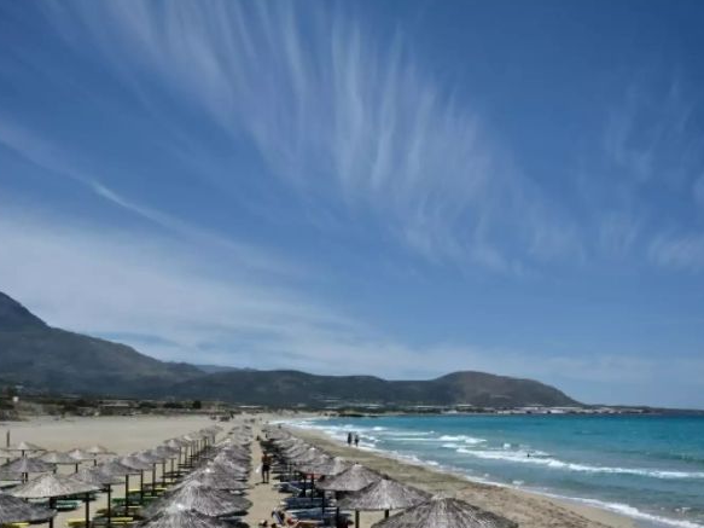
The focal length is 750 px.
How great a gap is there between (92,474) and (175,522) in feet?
30.6

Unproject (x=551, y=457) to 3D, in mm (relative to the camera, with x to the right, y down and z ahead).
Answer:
(13399, 13041, 51296)

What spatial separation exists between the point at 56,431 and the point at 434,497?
172 ft

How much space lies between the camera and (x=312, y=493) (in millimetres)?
24170

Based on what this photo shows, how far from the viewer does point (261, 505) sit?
23.4 metres

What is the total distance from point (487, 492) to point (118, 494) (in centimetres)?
1351

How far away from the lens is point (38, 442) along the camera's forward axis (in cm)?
4686

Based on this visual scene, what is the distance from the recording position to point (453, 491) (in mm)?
28605

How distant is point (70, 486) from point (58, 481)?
346mm

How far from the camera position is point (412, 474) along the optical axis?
3537cm

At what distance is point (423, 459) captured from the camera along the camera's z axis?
4677cm

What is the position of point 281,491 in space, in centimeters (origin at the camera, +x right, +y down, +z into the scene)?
(-254, 819, 2690)

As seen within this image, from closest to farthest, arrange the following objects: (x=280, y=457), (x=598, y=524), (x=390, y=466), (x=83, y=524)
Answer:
1. (x=83, y=524)
2. (x=598, y=524)
3. (x=280, y=457)
4. (x=390, y=466)

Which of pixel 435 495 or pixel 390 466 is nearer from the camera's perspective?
pixel 435 495

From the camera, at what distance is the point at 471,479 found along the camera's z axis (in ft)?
115

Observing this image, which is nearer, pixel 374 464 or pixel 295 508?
pixel 295 508

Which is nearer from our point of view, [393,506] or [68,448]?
[393,506]

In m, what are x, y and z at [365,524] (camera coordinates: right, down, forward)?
(0.35, 7.15, 20.56)

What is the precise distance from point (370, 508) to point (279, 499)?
10.3m

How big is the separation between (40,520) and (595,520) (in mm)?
15962

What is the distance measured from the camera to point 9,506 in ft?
45.8

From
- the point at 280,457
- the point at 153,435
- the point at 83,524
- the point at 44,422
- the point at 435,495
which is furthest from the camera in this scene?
the point at 44,422

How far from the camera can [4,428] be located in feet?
198
